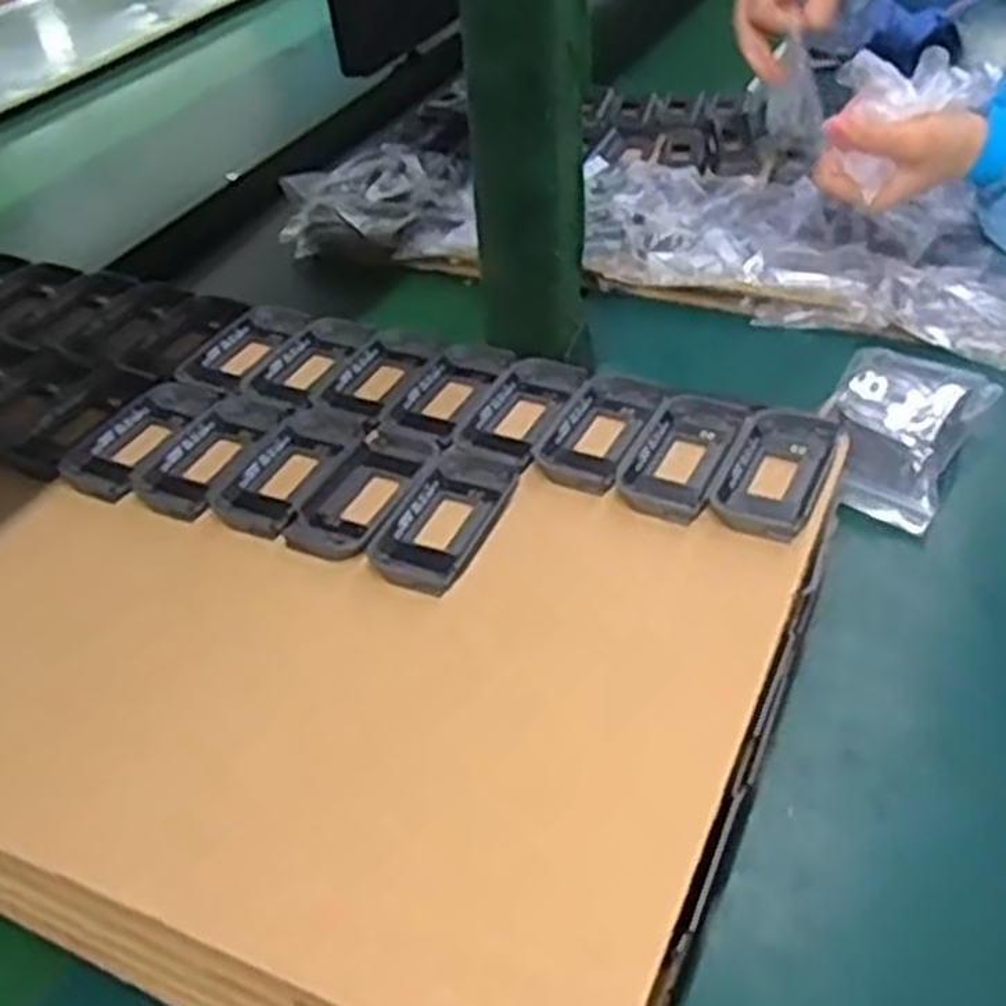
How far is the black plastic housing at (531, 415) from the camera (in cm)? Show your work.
Edges: (457, 442), (586, 372)
Actual size ≈ 6.6 cm
Size in the image = √((586 - 457)² + (442 - 372)²) = 147 px
Focal length ≈ 1070 px
Depth = focal length × actual size / size in the image = 1070 × 6.6 / 147 = 48.0 cm
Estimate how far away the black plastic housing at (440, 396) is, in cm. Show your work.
Edges: (382, 424), (513, 355)
Actual size ≈ 6.9 cm
Size in the image = √((513 - 382)² + (424 - 355)²) = 148 px
Depth = focal length × actual size / size in the image = 1070 × 6.9 / 148 = 49.9 cm
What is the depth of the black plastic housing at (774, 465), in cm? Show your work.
Edges: (797, 410), (747, 533)
Actual size ≈ 5.5 cm
Size in the image = √((797 - 747)² + (533 - 410)²) = 133 px
Depth = focal length × actual size / size in the image = 1070 × 5.5 / 133 = 44.2 cm
